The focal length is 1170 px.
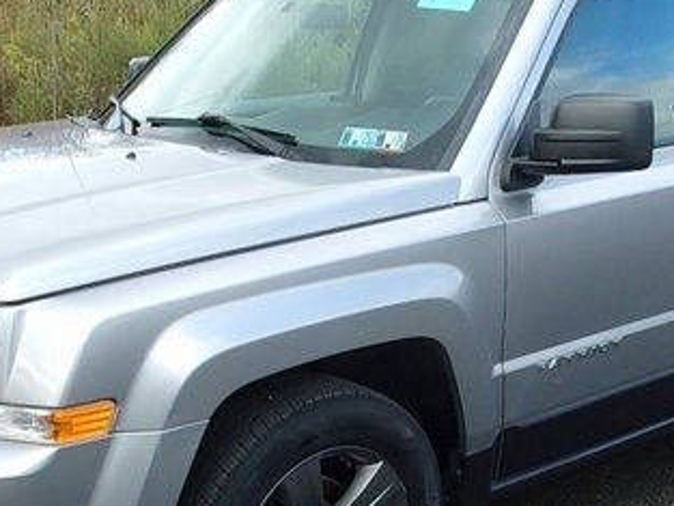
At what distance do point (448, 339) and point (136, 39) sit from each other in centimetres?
888

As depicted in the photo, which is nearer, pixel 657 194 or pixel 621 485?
pixel 657 194

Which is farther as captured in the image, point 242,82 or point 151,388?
point 242,82

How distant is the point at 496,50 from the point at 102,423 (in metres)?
1.58

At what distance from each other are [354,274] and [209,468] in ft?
1.88

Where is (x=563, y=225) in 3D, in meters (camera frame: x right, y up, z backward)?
(0.62, 0.08, -3.23)

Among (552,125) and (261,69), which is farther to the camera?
(261,69)

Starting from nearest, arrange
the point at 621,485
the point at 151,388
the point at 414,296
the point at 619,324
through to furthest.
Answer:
the point at 151,388 < the point at 414,296 < the point at 619,324 < the point at 621,485

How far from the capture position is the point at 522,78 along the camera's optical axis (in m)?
3.24

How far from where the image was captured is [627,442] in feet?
12.0

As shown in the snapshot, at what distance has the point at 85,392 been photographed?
2.34m

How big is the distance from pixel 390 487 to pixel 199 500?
59cm

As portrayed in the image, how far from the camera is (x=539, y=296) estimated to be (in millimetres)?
3189

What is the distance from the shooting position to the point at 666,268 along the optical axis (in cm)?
357

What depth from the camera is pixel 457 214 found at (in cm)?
302

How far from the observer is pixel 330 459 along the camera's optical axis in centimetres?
290

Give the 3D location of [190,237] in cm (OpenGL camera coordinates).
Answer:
(-32, 3, -260)

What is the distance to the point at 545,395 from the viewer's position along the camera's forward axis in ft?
10.8

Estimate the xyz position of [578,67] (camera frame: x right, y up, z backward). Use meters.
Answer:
(0.70, 0.53, -3.45)

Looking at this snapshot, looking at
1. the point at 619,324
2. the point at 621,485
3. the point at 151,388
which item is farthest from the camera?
the point at 621,485

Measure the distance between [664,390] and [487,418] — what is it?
854 mm

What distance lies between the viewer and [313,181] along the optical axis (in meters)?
3.00

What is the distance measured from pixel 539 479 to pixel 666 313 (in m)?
0.67
